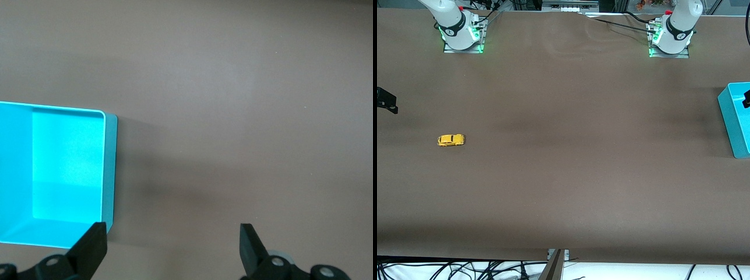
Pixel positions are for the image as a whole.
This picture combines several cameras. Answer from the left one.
is the gripper right of the bin located at [108, 175]
Answer:
yep
With 80 centimeters more along my pointing direction, would I still be short of the bin located at [108, 175]?
Answer:
nope
